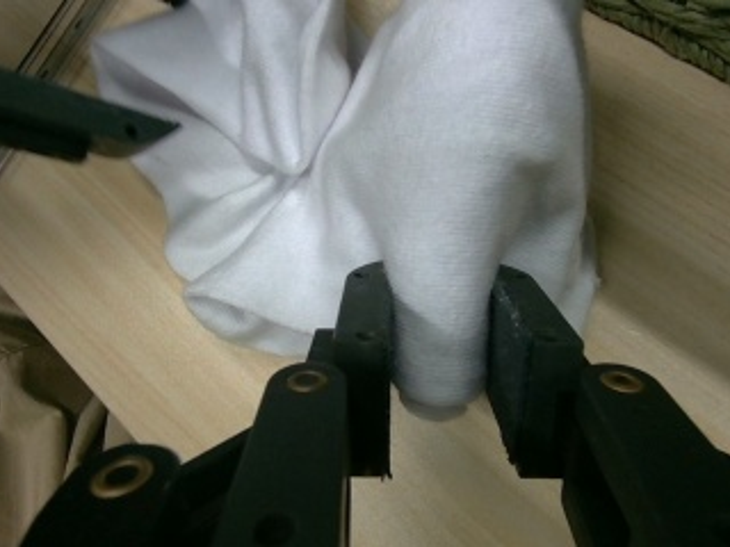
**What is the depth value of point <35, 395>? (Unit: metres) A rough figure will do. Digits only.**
0.22

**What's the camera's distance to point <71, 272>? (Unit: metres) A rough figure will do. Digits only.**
0.17

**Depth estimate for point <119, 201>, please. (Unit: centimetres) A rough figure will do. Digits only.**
17

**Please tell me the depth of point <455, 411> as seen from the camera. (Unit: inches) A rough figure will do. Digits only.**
4

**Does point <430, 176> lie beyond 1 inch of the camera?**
yep

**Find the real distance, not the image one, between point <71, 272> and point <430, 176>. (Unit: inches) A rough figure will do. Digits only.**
6

